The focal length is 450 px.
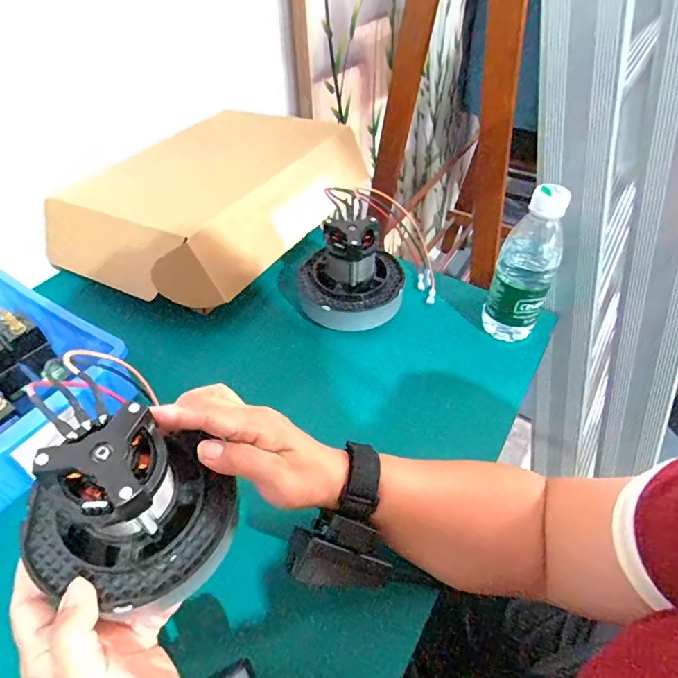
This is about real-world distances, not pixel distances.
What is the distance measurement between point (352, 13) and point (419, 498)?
38.87 inches

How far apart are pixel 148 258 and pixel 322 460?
32.0 centimetres

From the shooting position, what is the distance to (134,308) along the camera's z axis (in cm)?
55.9

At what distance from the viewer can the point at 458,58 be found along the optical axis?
4.603ft

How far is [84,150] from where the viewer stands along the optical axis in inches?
39.58

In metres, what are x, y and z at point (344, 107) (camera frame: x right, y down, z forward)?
(0.014, -0.532, 1.044)

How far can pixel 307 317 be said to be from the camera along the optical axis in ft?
1.792

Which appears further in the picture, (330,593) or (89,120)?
(89,120)

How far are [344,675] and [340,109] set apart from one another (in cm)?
104.2

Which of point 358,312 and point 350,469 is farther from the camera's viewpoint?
point 358,312

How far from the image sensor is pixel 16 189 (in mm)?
985

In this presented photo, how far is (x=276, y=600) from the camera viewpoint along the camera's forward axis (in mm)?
350

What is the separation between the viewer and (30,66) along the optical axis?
906 millimetres

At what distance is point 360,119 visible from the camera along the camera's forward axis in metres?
1.134

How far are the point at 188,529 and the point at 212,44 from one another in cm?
94.4

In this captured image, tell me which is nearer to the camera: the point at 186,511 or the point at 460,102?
the point at 186,511

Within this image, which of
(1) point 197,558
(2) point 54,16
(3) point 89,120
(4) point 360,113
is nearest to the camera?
(1) point 197,558

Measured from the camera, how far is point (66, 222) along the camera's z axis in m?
0.553

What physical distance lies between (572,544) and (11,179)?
119.9 centimetres

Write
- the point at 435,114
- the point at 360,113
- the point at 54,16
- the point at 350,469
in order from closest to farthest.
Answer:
1. the point at 350,469
2. the point at 54,16
3. the point at 360,113
4. the point at 435,114

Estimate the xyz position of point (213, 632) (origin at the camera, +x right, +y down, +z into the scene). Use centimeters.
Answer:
(-9.2, 21.5, 33.3)

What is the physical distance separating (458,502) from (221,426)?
7.08 inches

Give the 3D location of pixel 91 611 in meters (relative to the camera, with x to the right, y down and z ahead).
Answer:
(-0.134, 0.147, 0.245)
